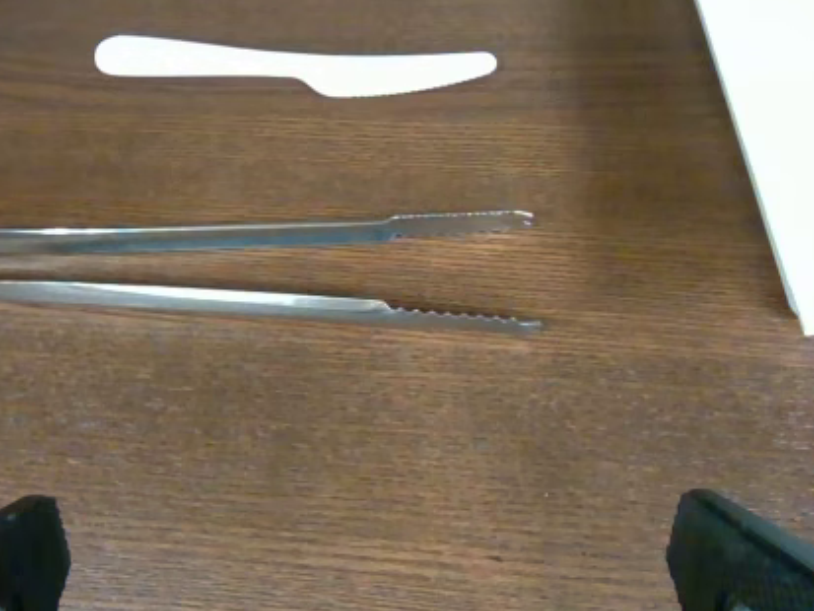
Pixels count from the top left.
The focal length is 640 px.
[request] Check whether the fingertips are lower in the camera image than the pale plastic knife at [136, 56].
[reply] Yes.
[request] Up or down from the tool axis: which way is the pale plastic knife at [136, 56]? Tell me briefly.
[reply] It's up in the gripper's frame.
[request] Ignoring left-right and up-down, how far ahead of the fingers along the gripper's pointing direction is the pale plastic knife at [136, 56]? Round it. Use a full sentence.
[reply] Ignoring sideways offset, the pale plastic knife at [136, 56] is ahead of the fingertips along the tool axis by 23 centimeters.
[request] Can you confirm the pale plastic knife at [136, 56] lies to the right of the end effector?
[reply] No
